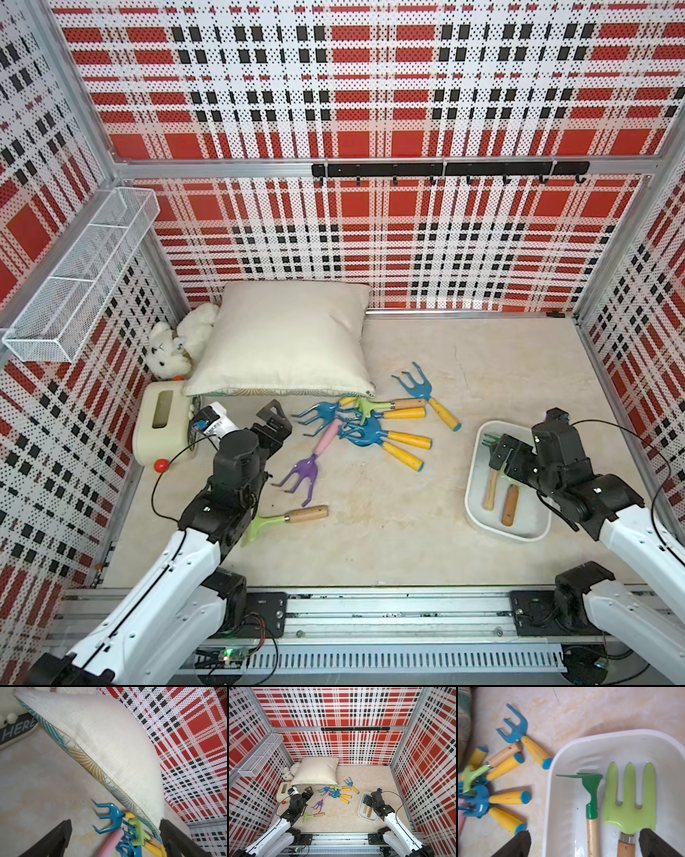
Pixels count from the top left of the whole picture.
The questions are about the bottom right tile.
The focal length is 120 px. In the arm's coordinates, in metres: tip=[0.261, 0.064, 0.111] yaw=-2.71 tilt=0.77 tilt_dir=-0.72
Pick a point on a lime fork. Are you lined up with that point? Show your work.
Lime fork: at (631, 812)
Where the gripper would land if lowered vertically: (606, 821)
Error right in the picture ≈ 0.036 m
Error up in the picture ≈ 0.013 m
Picture right, in the arm's axes = (cos(yaw), sin(yaw)) = (cos(-2.71), sin(-2.71)) = (-0.908, -0.418)
Picture up, in the arm's axes = (-sin(yaw), cos(yaw)) = (0.418, -0.908)
Move = error right · picture right + error up · picture up = 0.036 · (-0.908, -0.418) + 0.013 · (0.418, -0.908) = (-0.027, -0.027) m
Target = tip + move = (0.261, 0.064) + (-0.027, -0.027) = (0.234, 0.037) m
Length of the move = √((-0.027)² + (-0.027)²) = 0.038 m
Lined up (within 0.02 m)? 0.038 ≥ 0.02, so no
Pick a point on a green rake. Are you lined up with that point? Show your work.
Green rake: at (592, 786)
Where the gripper would land if lowered vertically: (606, 821)
Error right in the picture ≈ -0.014 m
Error up in the picture ≈ 0.047 m
Picture right, in the arm's axes = (cos(yaw), sin(yaw)) = (cos(-2.71), sin(-2.71)) = (-0.908, -0.418)
Picture up, in the arm's axes = (-sin(yaw), cos(yaw)) = (0.418, -0.908)
Move = error right · picture right + error up · picture up = -0.014 · (-0.908, -0.418) + 0.047 · (0.418, -0.908) = (0.032, -0.037) m
Target = tip + move = (0.261, 0.064) + (0.032, -0.037) = (0.293, 0.027) m
Length of the move = √(0.032² + (-0.037)²) = 0.049 m
Lined up (within 0.02 m)? 0.049 ≥ 0.02, so no
